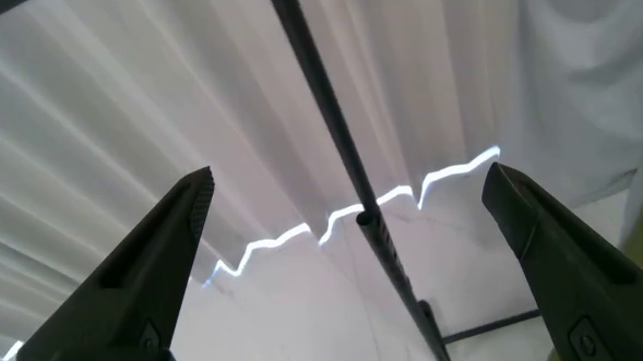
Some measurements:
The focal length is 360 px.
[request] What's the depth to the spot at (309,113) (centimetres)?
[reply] about 115.5 cm
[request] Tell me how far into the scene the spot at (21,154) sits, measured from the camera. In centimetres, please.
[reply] about 100.9 cm
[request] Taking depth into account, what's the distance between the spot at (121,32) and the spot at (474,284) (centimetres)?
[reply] about 121.4 cm
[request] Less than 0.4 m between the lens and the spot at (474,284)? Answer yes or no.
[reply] no
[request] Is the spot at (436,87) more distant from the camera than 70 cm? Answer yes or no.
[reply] yes
